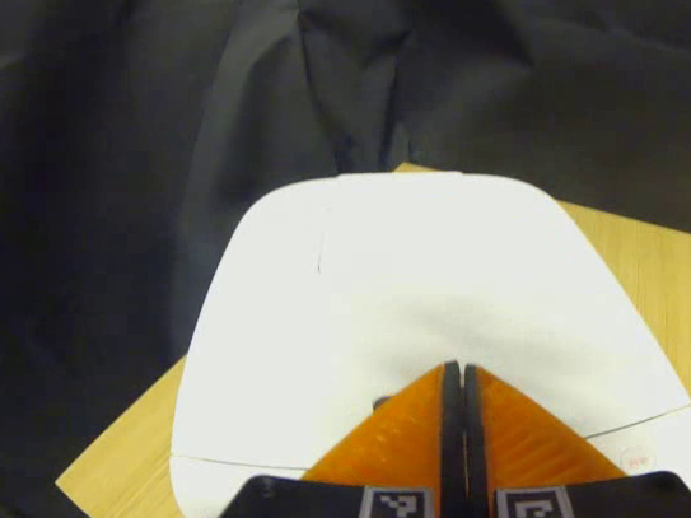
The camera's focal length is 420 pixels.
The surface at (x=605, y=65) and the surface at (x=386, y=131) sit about 383 millimetres from each other.
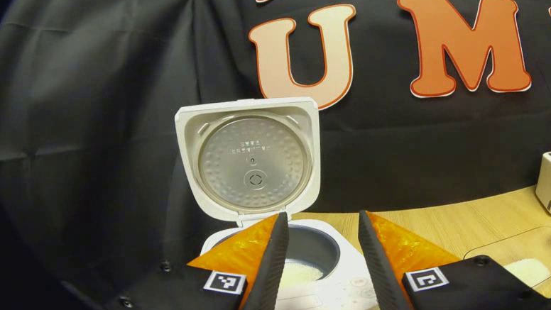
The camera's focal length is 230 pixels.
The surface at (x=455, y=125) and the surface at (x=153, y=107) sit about 899 millimetres from each other.
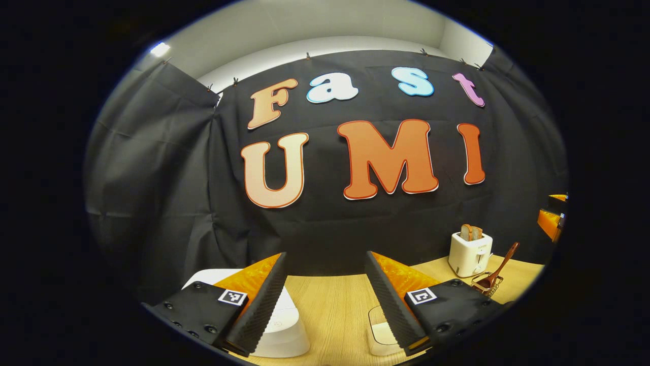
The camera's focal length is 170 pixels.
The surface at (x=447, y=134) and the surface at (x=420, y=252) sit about 565 millimetres from each other.
